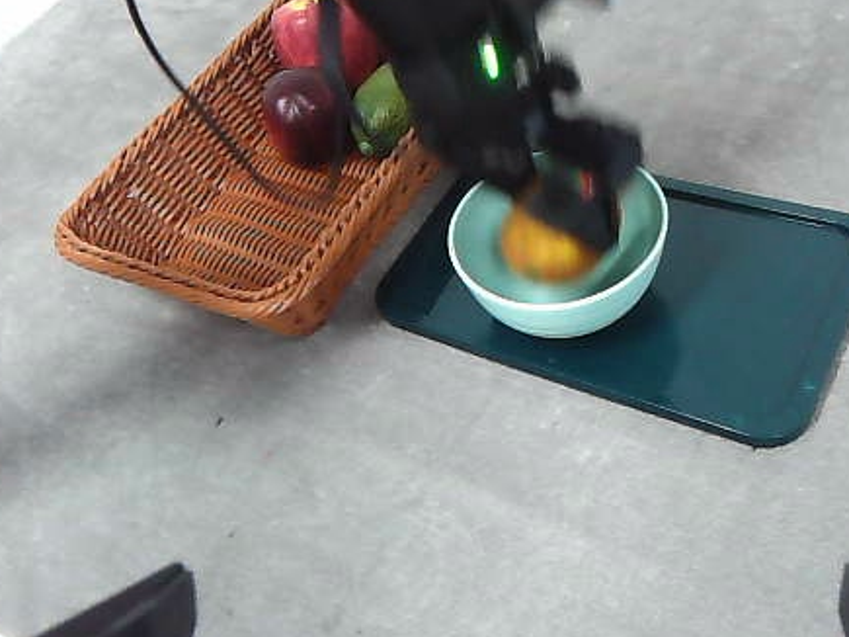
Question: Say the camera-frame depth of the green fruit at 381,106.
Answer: roughly 0.561 m

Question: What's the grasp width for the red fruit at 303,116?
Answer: roughly 0.054 m

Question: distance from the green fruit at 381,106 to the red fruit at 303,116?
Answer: roughly 0.052 m

